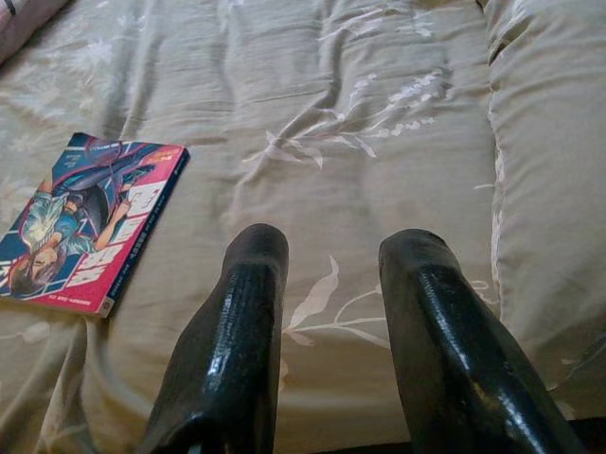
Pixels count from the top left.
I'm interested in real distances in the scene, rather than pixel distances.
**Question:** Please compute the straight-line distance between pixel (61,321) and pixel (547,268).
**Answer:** 0.416 m

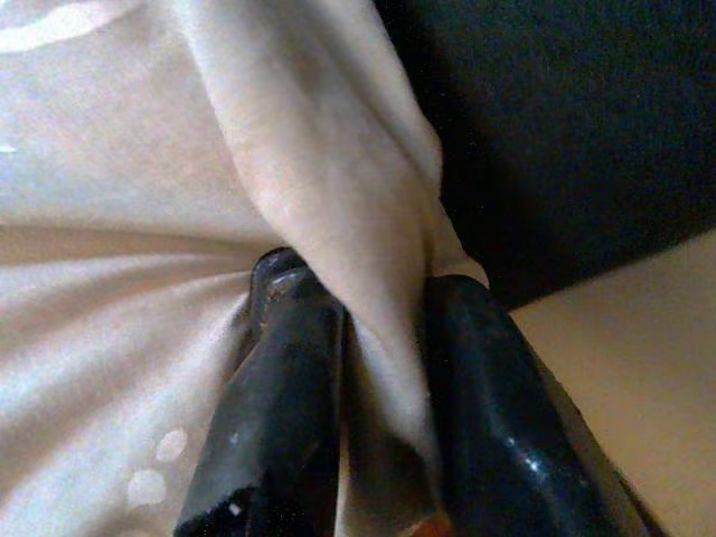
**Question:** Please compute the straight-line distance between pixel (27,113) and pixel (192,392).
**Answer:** 0.063 m

